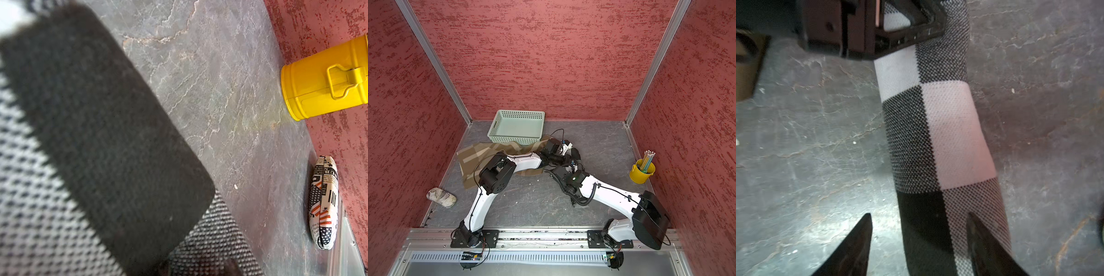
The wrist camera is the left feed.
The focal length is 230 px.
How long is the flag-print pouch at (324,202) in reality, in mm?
149 mm
